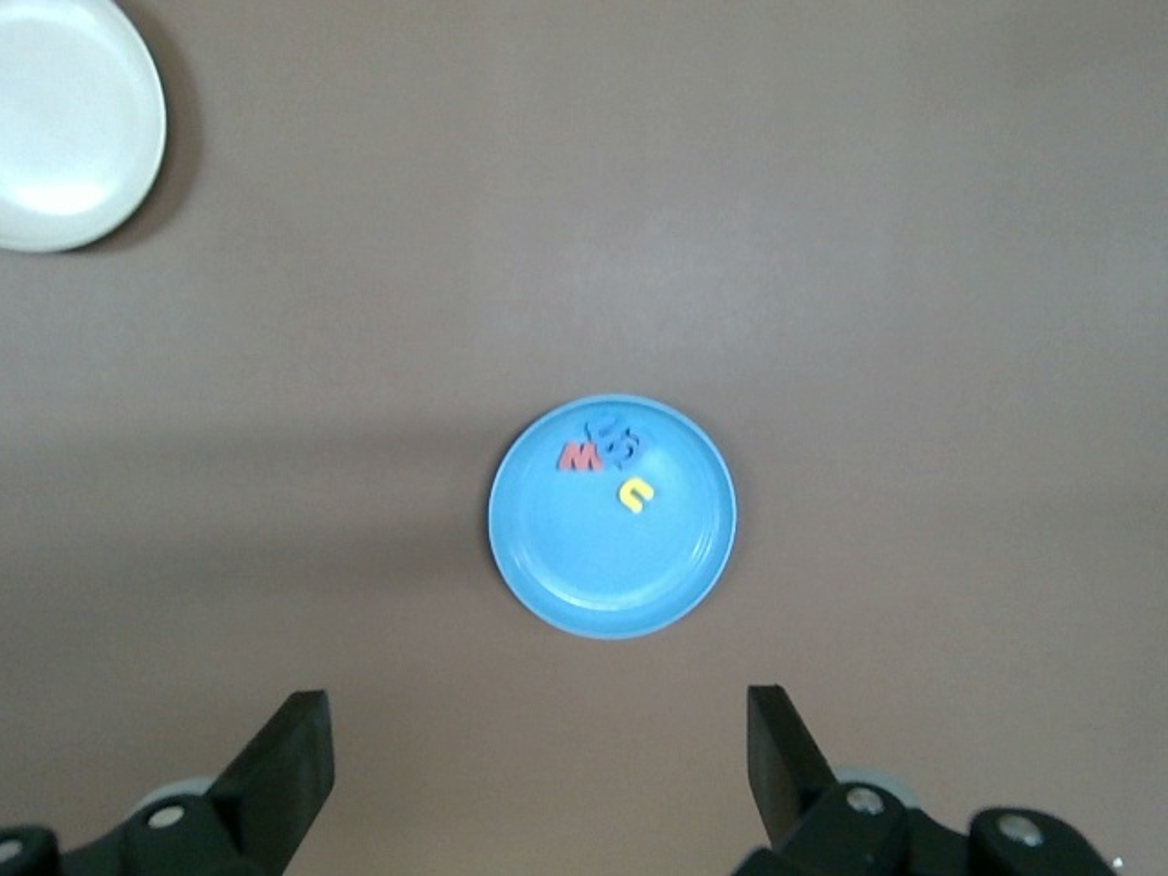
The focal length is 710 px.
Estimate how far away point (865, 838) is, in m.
0.096
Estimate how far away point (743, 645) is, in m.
0.604
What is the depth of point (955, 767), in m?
0.627
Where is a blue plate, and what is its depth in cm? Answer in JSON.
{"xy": [614, 511], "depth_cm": 58.1}
